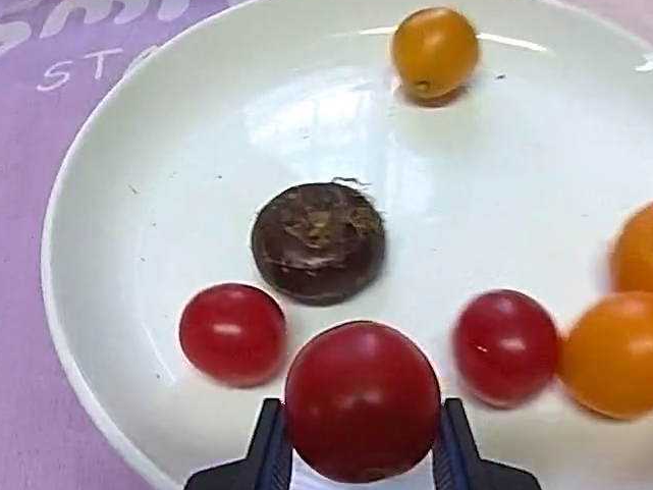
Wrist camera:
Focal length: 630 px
[INFO] the brown chestnut-like fruit at x=320, y=235 grasp width: 41 millimetres
[INFO] the red tomato at x=360, y=392 depth (from camera): 108 millimetres
[INFO] the red tomato at x=360, y=392 span across: 28 millimetres
[INFO] point-to-point distance the white plate at x=512, y=185–the red tomato at x=360, y=392: 148 millimetres
